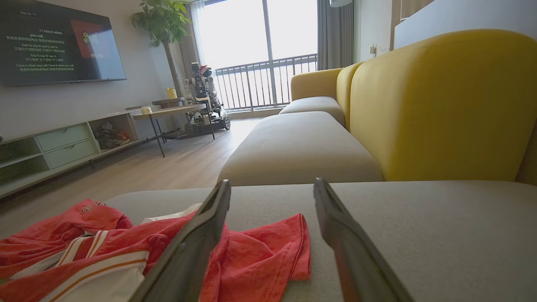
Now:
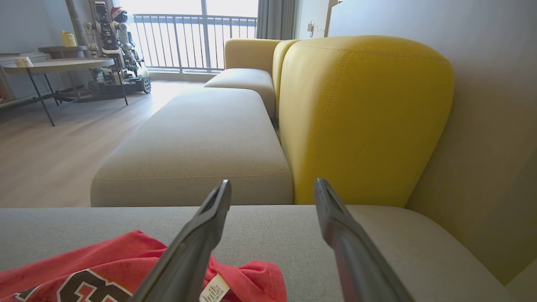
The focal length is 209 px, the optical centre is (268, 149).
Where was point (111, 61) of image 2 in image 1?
[204, 105]
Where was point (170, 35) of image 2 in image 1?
[244, 81]
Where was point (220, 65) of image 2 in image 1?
[285, 100]
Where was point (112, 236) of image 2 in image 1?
[257, 193]
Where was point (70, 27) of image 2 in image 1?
[172, 85]
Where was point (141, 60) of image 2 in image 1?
[221, 104]
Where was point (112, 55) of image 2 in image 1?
[203, 101]
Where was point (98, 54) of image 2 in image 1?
[192, 102]
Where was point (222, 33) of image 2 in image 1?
[287, 73]
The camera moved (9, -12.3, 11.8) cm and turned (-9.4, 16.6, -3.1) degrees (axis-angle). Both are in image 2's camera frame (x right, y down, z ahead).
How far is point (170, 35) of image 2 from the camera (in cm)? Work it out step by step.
Same point in image 1: (244, 81)
Lens distortion: small
Corrected for the turn = (244, 81) rotated by (9.4, -16.6, 3.1) degrees = (180, 30)
Shift in x = 180 - 170 = 10 px
Pixels from centre = 180 - 268 = -88 px
Depth = (focal length * move right - pixels from centre * move ahead) / shift = (209 * 9 - (-88) * 11.8) / 10 = (1881 - (-1038.4)) / 10 = 2919.4 / 10 = 291.9 cm
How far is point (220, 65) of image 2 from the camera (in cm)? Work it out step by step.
Same point in image 1: (285, 100)
Lens distortion: small
Corrected for the turn = (285, 100) rotated by (9.4, -16.6, 3.1) degrees = (227, 60)
Shift in x = 227 - 220 = 7 px, too small to triangulate
Depth by eye ~ 312.6 cm
